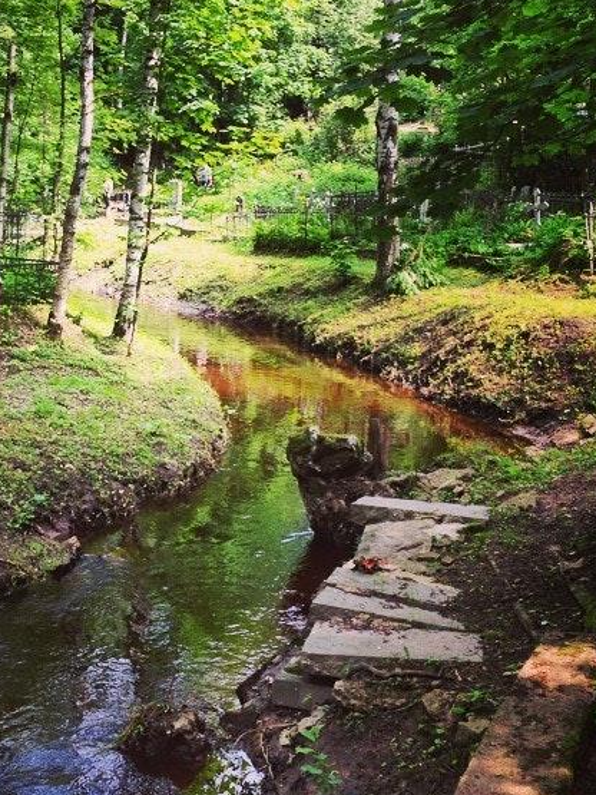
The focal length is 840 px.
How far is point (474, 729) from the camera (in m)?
4.305
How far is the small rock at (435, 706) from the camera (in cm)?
476.6
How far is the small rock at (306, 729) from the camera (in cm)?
524.6
